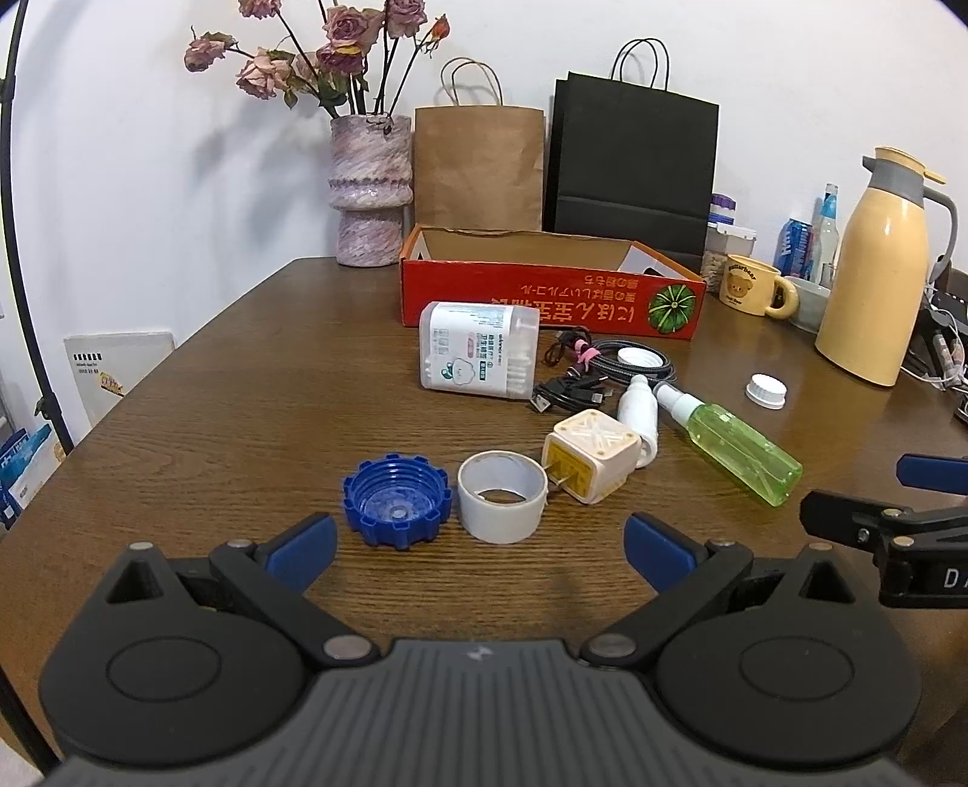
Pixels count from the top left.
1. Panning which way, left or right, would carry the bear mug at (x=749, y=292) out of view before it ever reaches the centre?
left
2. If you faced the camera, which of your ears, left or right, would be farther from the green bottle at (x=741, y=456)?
right
